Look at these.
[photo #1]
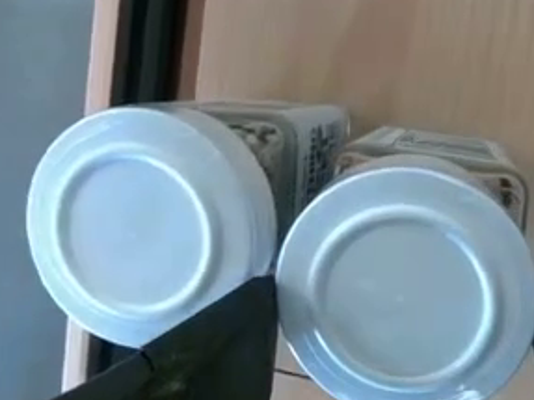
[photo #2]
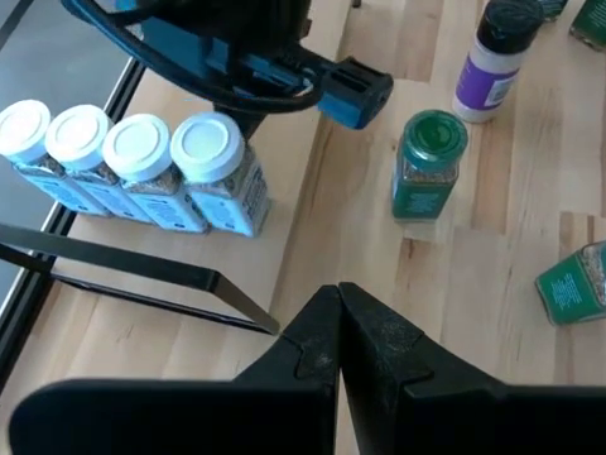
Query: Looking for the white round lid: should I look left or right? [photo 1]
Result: right
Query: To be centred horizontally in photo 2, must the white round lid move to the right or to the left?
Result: right
